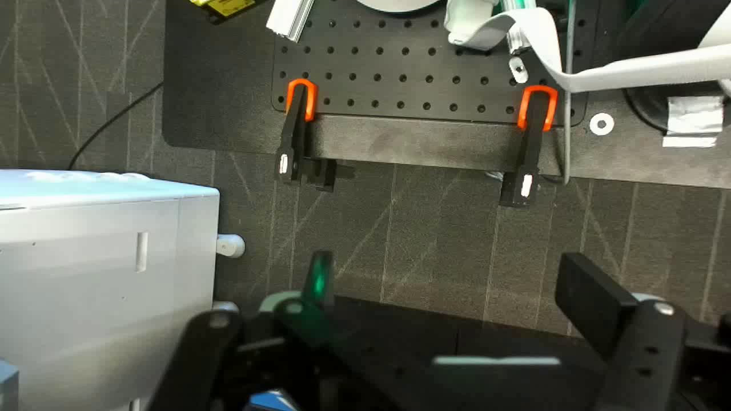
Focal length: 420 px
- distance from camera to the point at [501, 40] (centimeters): 37.7
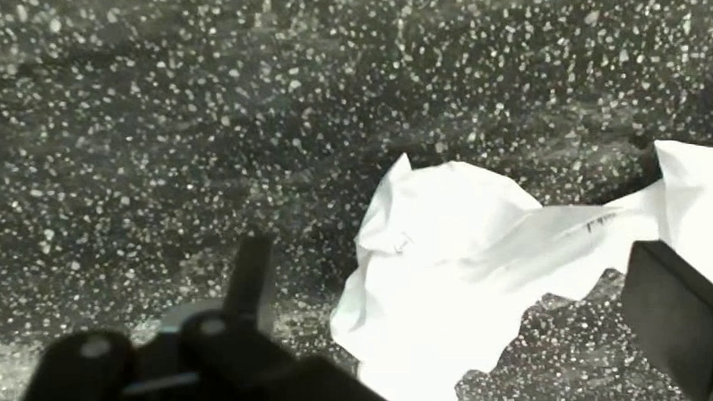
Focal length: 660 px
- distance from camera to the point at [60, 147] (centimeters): 22.3
